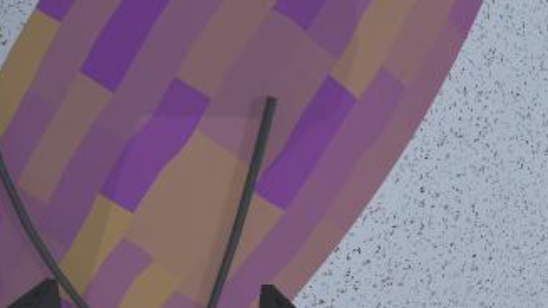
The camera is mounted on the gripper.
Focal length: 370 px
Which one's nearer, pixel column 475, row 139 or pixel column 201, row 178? pixel column 201, row 178
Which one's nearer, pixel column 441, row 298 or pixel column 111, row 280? pixel column 111, row 280
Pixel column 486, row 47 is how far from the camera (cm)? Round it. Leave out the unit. 22
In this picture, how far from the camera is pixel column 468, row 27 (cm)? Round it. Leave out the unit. 21
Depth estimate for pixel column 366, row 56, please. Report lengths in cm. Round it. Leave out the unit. 20
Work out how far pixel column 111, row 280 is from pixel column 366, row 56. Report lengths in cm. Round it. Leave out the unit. 19
